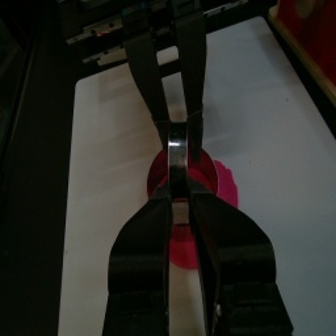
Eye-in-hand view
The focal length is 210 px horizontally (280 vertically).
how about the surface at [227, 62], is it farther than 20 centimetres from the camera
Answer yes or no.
Yes.
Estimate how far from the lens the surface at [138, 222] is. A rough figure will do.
Roughly 9 centimetres.
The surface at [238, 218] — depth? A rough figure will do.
Close to 9 centimetres.
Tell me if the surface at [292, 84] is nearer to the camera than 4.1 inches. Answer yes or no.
No.
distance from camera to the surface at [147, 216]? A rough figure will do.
Looks like 10 centimetres.
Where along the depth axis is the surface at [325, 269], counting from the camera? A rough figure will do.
About 17 centimetres from the camera.
